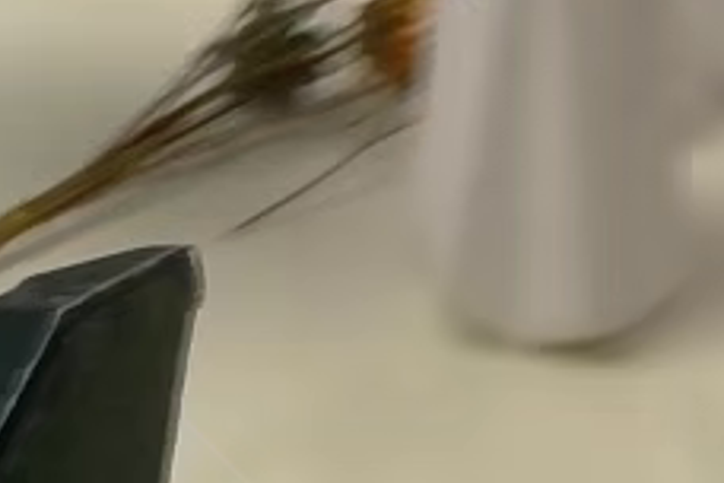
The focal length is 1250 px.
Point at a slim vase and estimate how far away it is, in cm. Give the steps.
Position in the image: (557, 119)
Opposite edges: (436, 47), (674, 47)
Apparent size = 674 - 436 = 238 px
Real size: about 6.0 cm
Depth = focal length * real size / apparent size = 1250 * 6.0 / 238 = 31.5 cm
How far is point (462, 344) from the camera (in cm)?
35.4
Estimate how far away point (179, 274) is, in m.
0.100
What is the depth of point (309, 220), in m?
0.401
